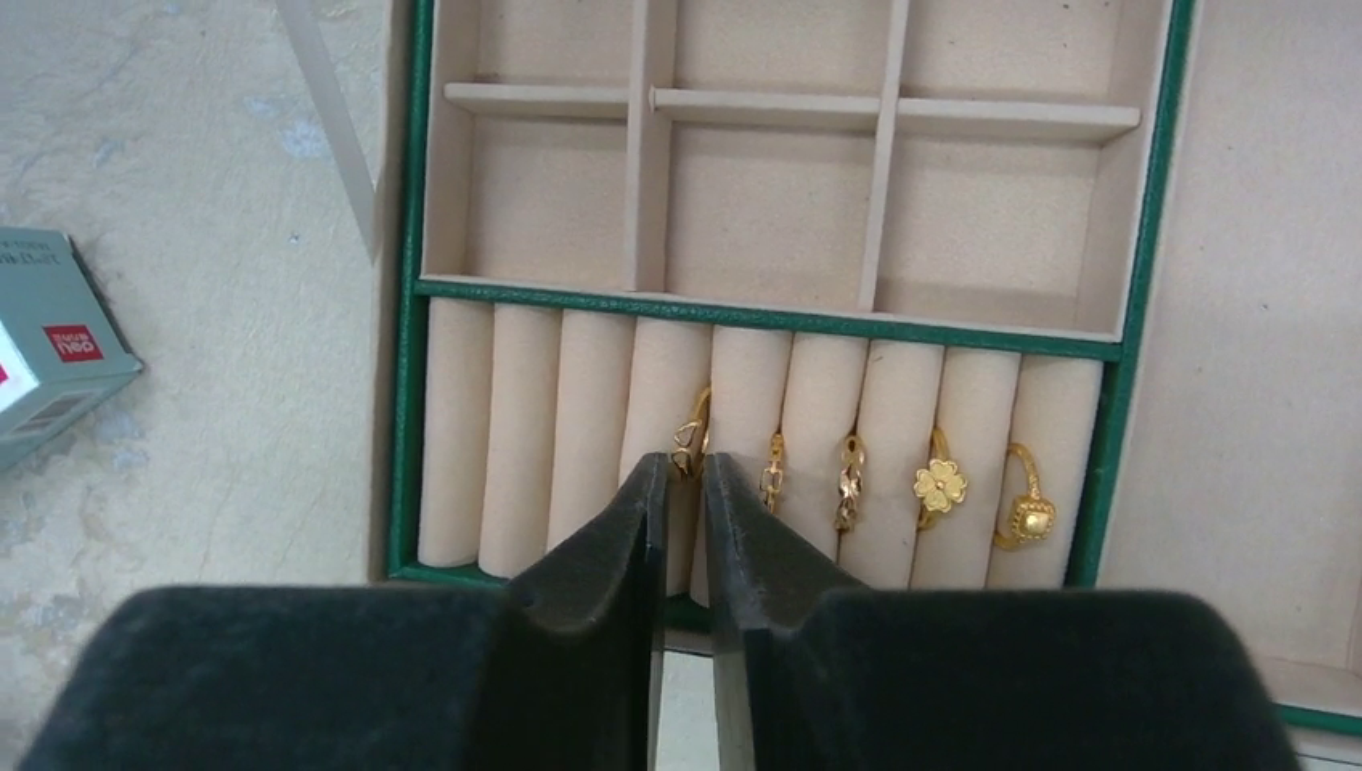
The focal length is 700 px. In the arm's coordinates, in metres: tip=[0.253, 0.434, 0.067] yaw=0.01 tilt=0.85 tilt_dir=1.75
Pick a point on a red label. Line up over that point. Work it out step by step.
Red label: at (73, 341)
Spot straight below the gripper: (687, 467)
Offset right in the image: about -0.202 m
Offset up in the image: about 0.027 m
Image right, in the arm's axes = (cos(yaw), sin(yaw)) = (cos(0.01), sin(0.01)) = (1.000, 0.010)
Image up, in the arm's axes = (-sin(yaw), cos(yaw)) = (-0.010, 1.000)
Move = offset right * image right + offset up * image up = -0.202 * (1.000, 0.010) + 0.027 * (-0.010, 1.000) = (-0.202, 0.025) m
Target = tip + move = (0.253, 0.434) + (-0.202, 0.025) = (0.051, 0.459) m
Length of the move = sqrt((-0.202)^2 + 0.025^2) = 0.204 m
Already lined up (within 0.02 m)? 0.204 >= 0.02, so no
